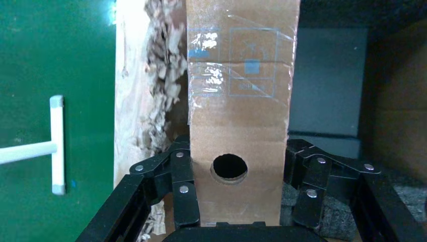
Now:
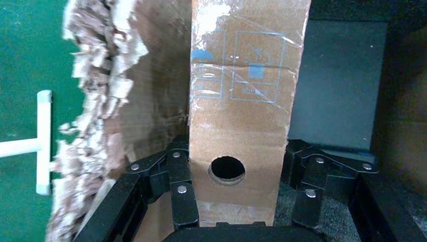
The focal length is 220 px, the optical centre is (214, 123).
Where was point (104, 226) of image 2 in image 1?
on the gripper
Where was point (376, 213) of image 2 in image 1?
on the gripper
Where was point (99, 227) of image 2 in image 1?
on the gripper
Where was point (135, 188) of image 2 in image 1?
on the gripper
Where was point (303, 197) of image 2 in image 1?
on the gripper
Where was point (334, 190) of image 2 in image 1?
on the gripper
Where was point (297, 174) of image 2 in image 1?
on the gripper
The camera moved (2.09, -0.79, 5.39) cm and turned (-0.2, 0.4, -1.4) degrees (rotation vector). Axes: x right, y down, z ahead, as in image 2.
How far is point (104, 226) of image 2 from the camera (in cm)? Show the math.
Same point in image 1: it moves with the camera, so can't triangulate
Estimated depth ≈ 7.9 cm
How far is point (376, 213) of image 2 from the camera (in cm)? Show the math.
Same point in image 1: it moves with the camera, so can't triangulate
Estimated depth ≈ 8.5 cm
